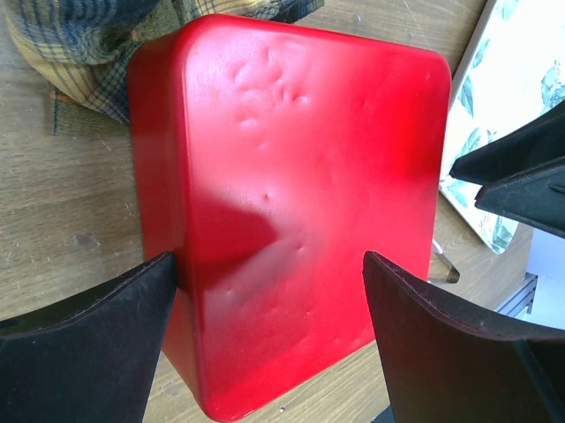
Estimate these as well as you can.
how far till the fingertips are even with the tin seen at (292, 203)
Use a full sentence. Measured along the approach axis, the fingertips are short of the tin seen at (292, 203) by 2.2 centimetres.
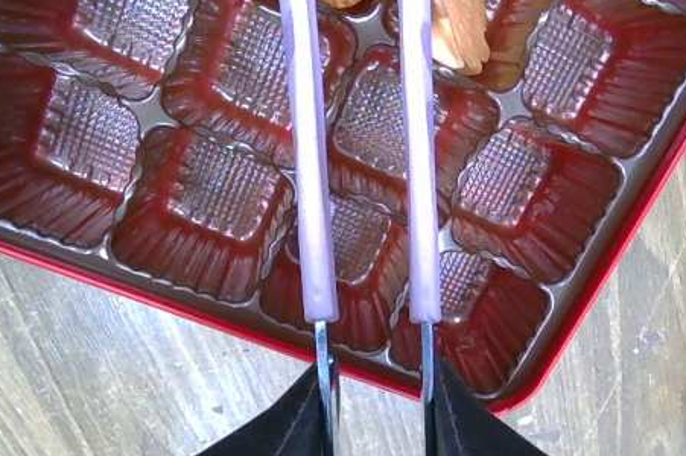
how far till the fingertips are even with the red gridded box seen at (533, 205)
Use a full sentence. Measured along the approach axis, the fingertips are short of the red gridded box seen at (533, 205) by 8.4 centimetres.
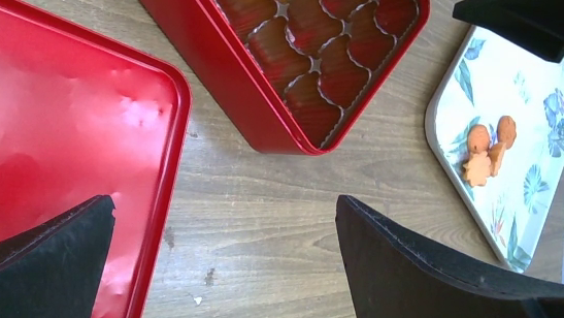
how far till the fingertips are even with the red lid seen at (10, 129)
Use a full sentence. Measured along the approach axis, the fingertips are short of the red lid seen at (10, 129) by 6.5 centimetres.
